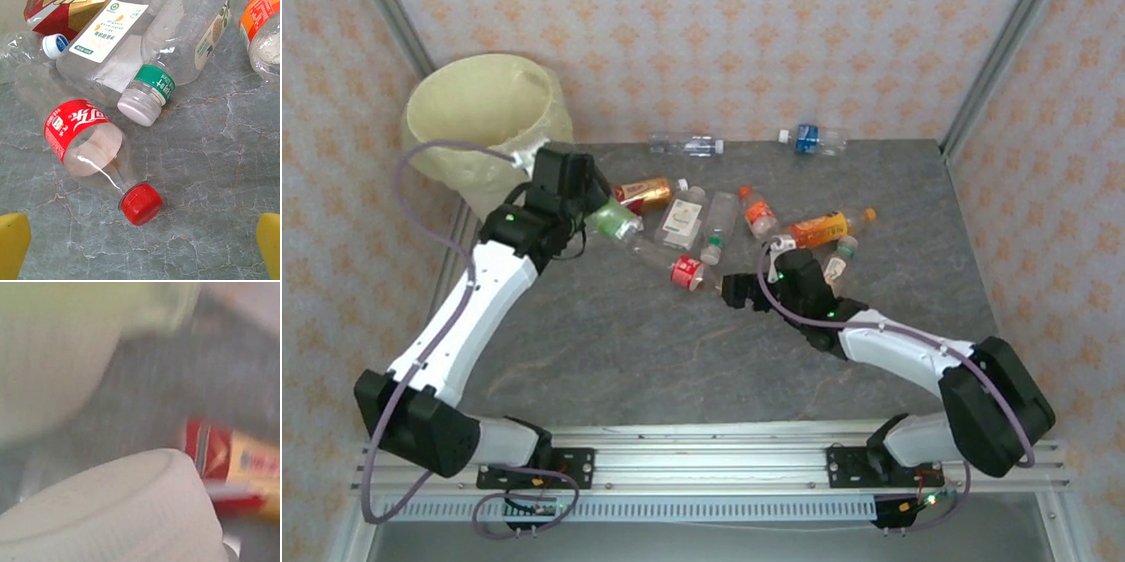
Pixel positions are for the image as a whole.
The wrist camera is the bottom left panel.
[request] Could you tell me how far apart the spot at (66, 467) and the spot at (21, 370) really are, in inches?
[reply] 5.0 inches
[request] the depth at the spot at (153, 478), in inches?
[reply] 2.9 inches
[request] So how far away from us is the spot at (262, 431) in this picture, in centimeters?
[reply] 45.1 centimeters
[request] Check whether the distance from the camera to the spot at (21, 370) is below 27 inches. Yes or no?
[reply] yes
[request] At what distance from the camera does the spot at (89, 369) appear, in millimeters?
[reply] 338 millimeters
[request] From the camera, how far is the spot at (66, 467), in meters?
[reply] 0.390 meters
